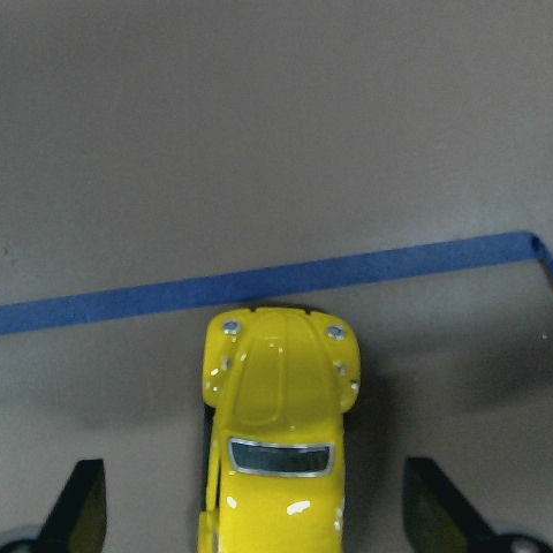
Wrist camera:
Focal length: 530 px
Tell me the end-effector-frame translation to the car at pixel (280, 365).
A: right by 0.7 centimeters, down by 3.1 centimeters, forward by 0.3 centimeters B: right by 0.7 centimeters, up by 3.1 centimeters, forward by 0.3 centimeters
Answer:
B
